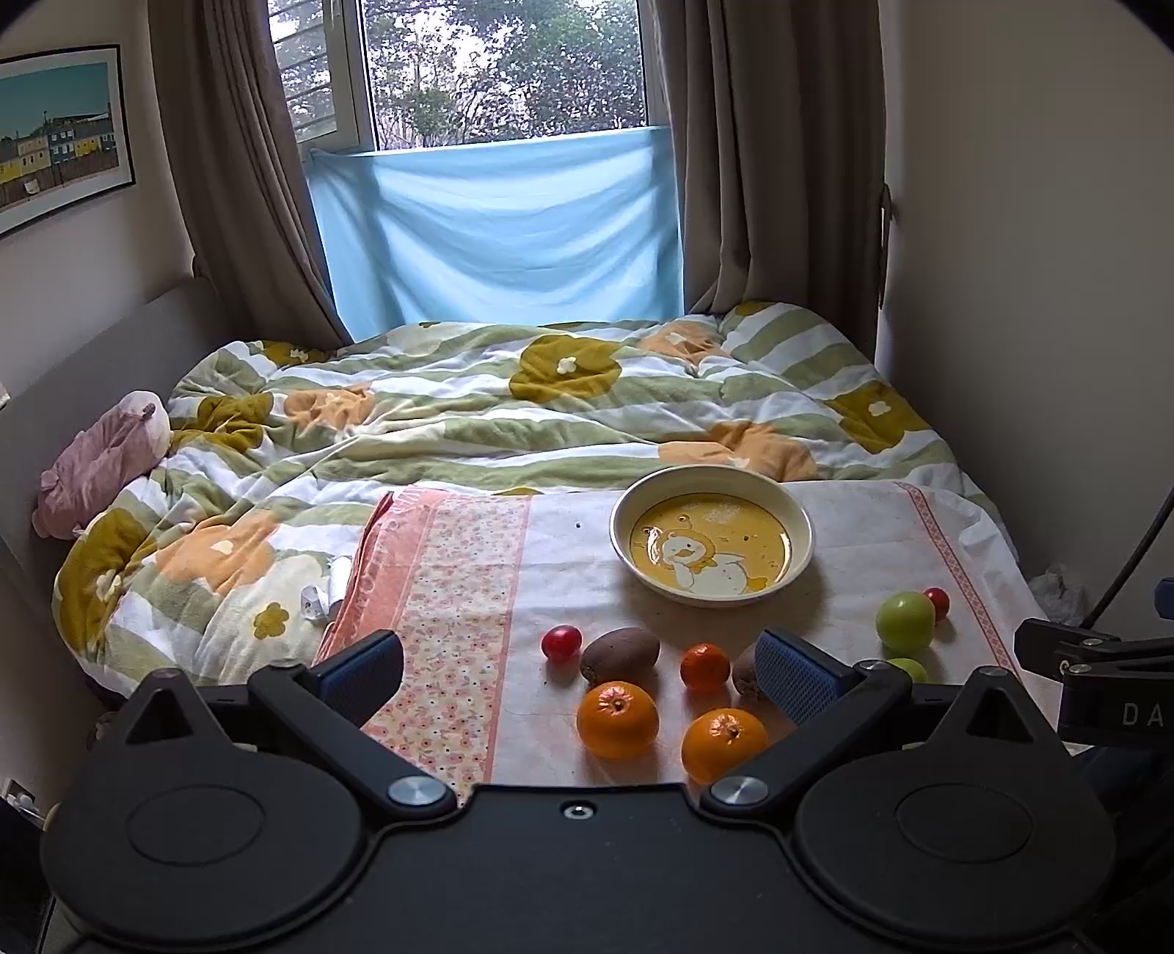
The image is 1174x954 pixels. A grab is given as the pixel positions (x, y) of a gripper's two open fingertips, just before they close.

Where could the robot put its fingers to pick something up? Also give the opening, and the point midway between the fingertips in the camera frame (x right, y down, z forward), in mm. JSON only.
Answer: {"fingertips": [[564, 732], [671, 726]], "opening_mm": 79, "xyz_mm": [29, 161, 377]}

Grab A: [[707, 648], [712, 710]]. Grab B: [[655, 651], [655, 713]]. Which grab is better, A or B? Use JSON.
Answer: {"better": "A", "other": "misses"}

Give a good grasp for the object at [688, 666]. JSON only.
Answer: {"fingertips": [[668, 672], [740, 682]]}

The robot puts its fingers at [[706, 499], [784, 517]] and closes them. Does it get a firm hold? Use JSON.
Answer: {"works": false, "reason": "too_narrow"}

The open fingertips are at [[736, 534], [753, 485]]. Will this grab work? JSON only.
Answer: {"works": true}

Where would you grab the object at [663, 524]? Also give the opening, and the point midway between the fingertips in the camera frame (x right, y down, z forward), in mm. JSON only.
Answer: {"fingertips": [[601, 573], [671, 555]], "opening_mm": 71, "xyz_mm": [56, 52, 517]}

